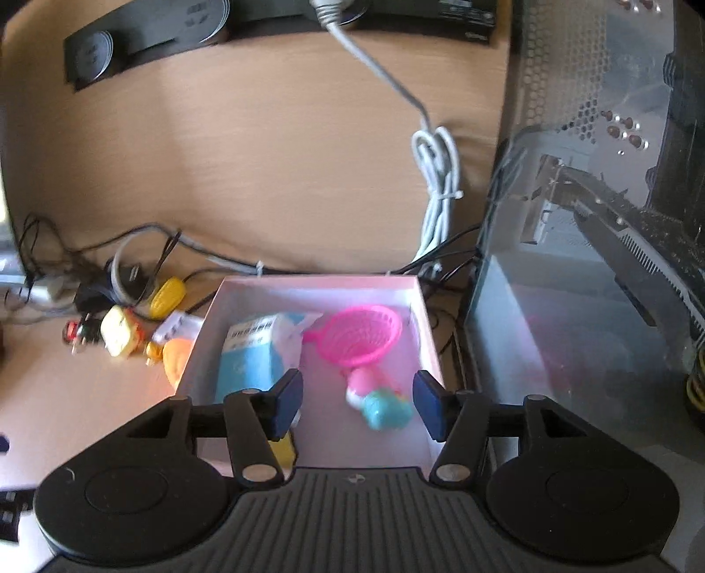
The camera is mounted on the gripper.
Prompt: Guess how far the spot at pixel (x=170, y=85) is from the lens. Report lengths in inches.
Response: 10.0 in

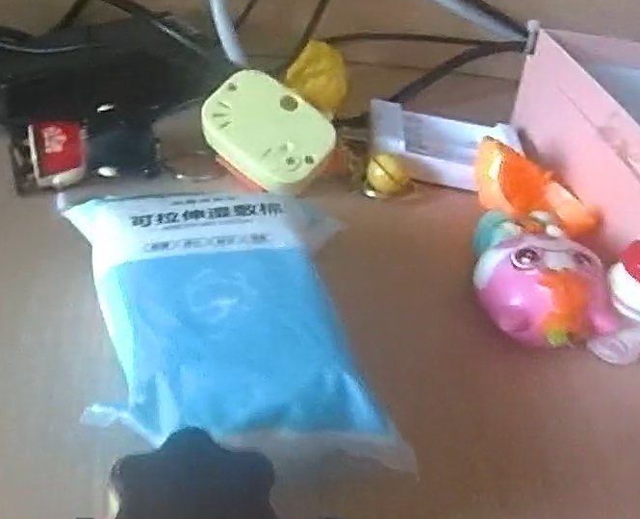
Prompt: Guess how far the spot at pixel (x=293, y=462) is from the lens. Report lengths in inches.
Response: 8.4 in

